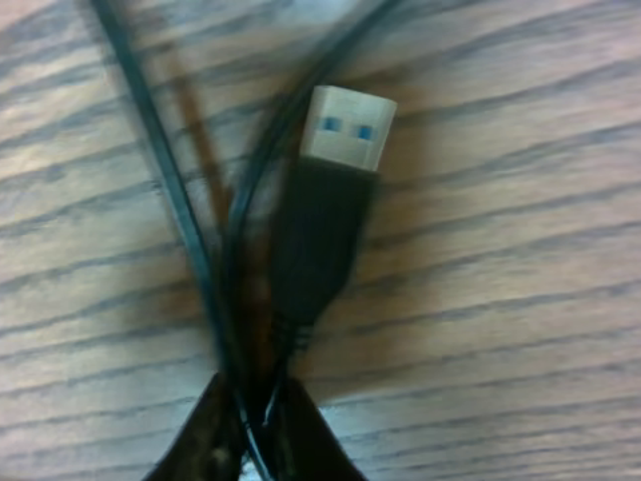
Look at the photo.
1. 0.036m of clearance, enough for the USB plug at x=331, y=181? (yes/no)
Yes.
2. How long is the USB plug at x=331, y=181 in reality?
0.05m.
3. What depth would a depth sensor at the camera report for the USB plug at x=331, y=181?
0.08m.
